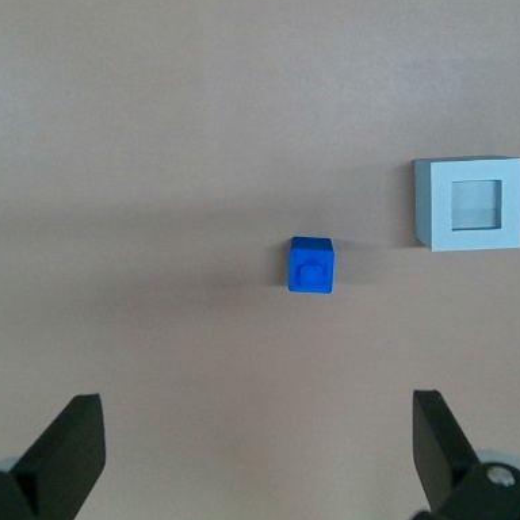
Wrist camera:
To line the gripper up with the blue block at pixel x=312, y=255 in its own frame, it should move 2.4 centimetres to the right and 4.3 centimetres down.
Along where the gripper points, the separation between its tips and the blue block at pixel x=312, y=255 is 38.3 centimetres.
